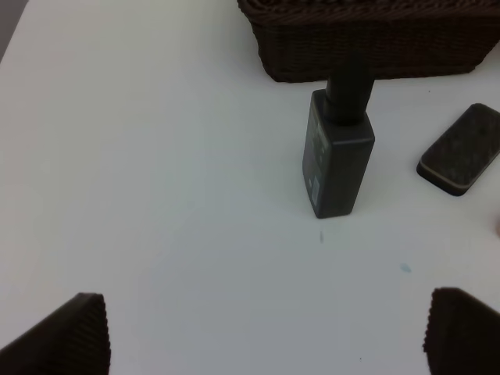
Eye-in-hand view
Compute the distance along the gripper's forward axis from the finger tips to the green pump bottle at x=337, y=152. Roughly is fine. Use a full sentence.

In the pointing direction, the distance still to close between the jaws and the green pump bottle at x=337, y=152 is 9 in.

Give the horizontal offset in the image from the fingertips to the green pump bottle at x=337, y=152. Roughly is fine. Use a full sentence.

To line the gripper up with the green pump bottle at x=337, y=152, it needs to move 2 in to the right.

